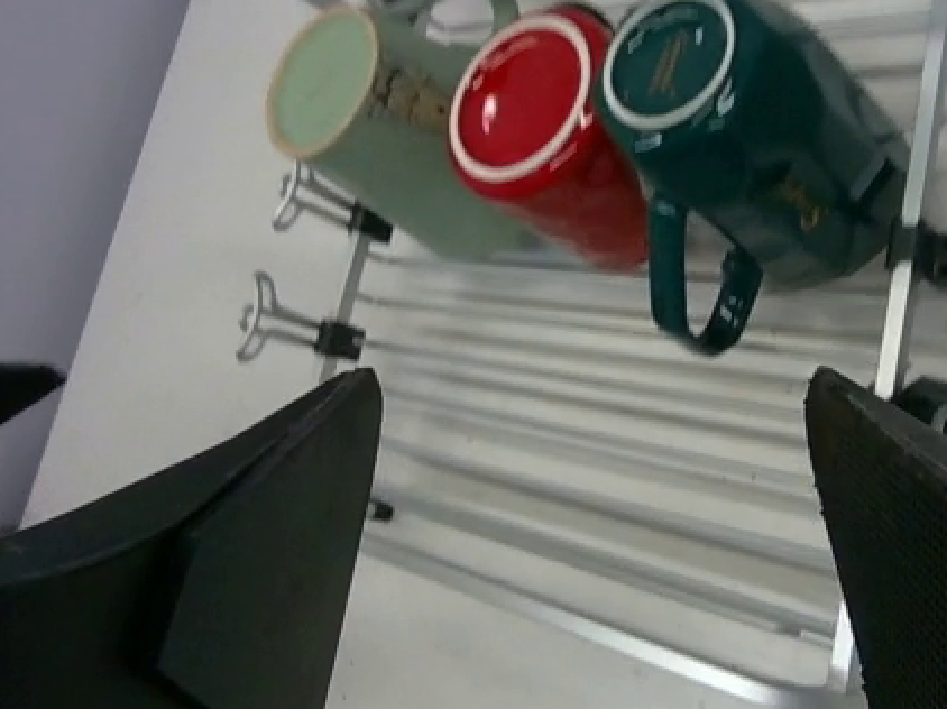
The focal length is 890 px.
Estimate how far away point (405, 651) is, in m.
0.465
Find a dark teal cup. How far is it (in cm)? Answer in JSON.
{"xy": [746, 124], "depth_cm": 25.5}
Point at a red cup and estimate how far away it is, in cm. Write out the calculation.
Location: (530, 151)
Edge pixels: (517, 23), (560, 241)
Size in the image = sqrt((560 - 517)**2 + (241 - 23)**2) = 222 px
True size ~ 8.8 cm
Distance from the camera = focal length * true size / size in the image = 890 * 8.8 / 222 = 35.3 cm
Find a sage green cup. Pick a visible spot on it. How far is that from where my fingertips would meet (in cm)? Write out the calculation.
Where the fingertips would meet: at (588, 362), depth ~ 14.9 cm
Sage green cup: at (362, 86), depth ~ 36.3 cm
Forward = object depth - fingertip depth = 36.3 - 14.9 = 21.4 cm
Right of the fingertips ~ -9.5 cm
Down from the fingertips ~ -8.8 cm
Distance = sqrt(forward**2 + right**2 + down**2) = sqrt(21.4**2 + (-9.5)**2 + (-8.8)**2) = 25.0 cm
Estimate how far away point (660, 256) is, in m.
0.292
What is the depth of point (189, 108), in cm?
77.2
